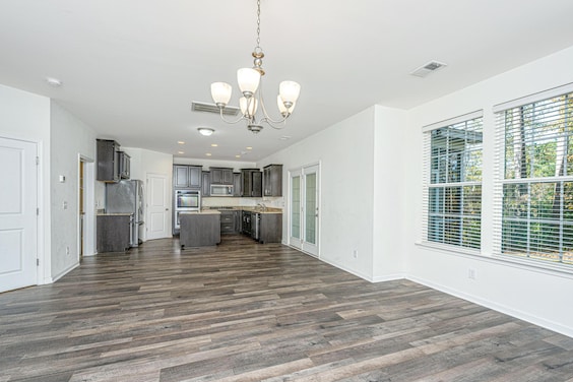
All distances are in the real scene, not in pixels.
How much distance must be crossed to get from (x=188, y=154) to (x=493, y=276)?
8270 mm

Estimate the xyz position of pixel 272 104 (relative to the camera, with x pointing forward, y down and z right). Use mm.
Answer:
(4233, -1277, -199)

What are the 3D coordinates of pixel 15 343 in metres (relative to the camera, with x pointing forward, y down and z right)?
(2.40, 1.30, -2.29)

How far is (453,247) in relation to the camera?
12.2 feet

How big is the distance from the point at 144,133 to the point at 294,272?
14.5 feet

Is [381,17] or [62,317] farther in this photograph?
[62,317]

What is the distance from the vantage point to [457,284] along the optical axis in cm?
359

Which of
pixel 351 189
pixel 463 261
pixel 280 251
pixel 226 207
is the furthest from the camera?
pixel 226 207

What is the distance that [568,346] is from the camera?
7.65 feet

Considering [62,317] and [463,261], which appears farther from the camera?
[463,261]

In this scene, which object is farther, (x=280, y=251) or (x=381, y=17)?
(x=280, y=251)

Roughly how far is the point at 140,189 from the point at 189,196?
1884mm

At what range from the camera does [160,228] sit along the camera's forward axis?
8.63 metres

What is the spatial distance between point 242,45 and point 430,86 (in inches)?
94.5

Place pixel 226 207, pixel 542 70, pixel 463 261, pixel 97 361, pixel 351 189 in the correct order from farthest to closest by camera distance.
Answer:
pixel 226 207 → pixel 351 189 → pixel 463 261 → pixel 542 70 → pixel 97 361

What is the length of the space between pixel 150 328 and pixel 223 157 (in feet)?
24.3

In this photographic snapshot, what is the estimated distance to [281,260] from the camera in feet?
18.5

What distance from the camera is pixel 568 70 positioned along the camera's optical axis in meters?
2.66

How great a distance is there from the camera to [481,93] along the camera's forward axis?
3.42 metres

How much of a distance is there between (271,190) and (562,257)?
6.37m

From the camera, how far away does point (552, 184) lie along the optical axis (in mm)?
2774

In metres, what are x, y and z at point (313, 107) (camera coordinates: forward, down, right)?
(4.38, -1.28, 0.42)

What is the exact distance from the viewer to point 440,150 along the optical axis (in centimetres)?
405
